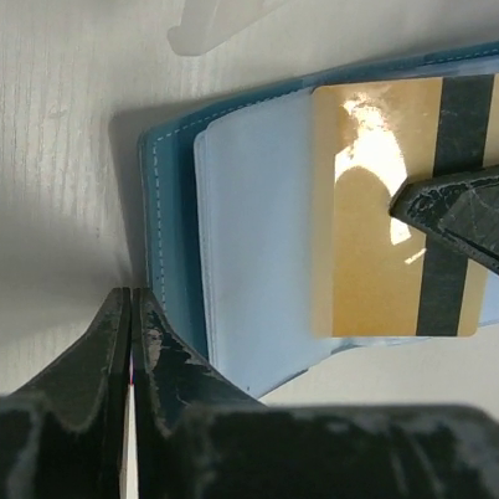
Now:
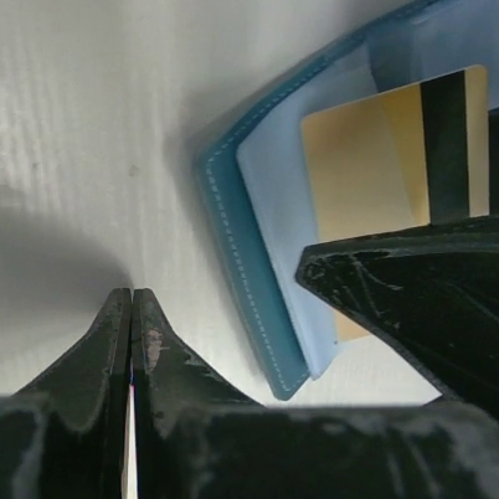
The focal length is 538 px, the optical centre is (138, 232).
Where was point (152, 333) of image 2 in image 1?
on the gripper
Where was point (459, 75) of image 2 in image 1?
moved
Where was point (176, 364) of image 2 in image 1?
on the gripper
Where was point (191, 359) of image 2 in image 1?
on the gripper
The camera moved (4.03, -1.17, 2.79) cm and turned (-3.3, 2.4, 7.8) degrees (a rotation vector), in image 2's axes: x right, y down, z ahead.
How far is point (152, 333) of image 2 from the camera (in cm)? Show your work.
Same point in image 1: it moves with the camera, so can't triangulate
Depth ≈ 10.5 cm
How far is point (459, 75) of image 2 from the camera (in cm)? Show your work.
Same point in image 1: it moved, so can't triangulate
Depth ≈ 15.3 cm
